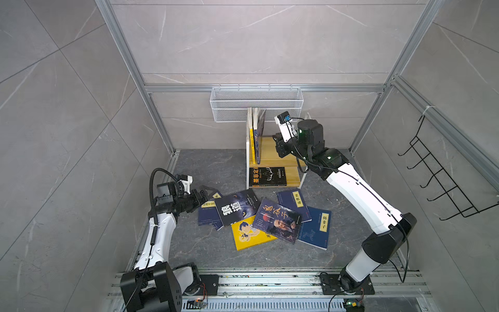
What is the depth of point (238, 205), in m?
0.947
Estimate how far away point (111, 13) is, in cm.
71.1
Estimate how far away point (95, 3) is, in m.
0.675
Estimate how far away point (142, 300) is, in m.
0.412
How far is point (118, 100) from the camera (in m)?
0.791
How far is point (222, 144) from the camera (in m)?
1.254
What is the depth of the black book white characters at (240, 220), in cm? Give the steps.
Actual span: about 16.3 cm
Edge pixels: (223, 226), (256, 214)
Apparent span = sqrt((256 - 223)^2 + (226 - 214)^2) = 35 px
Focal length: about 190 px
Distance = focal length * actual span / apparent span = 190 * 16.3 / 35 = 88.5 cm
